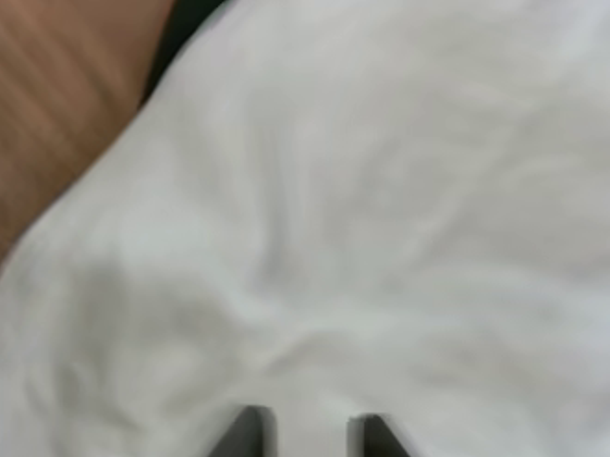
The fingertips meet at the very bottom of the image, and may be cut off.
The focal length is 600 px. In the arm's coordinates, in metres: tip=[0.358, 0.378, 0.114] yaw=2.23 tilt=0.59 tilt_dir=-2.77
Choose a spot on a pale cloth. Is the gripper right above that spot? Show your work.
Pale cloth: at (488, 202)
Spot straight below the gripper: (255, 360)
Error right in the image ≈ 0.079 m
Error up in the image ≈ 0.054 m
Image right, in the arm's axes = (cos(yaw), sin(yaw)) = (cos(2.23), sin(2.23)) = (-0.612, 0.790)
Image up, in the arm's axes = (-sin(yaw), cos(yaw)) = (-0.790, -0.612)
Move = error right × image right + error up × image up = 0.079 × (-0.612, 0.790) + 0.054 × (-0.790, -0.612) = (-0.091, 0.029) m
Goal = tip + move = (0.358, 0.378) + (-0.091, 0.029) = (0.267, 0.407) m
Length of the move = √((-0.091)² + 0.029²) = 0.096 m
Lined up (within 0.02 m)? 0.096 ≥ 0.02, so no
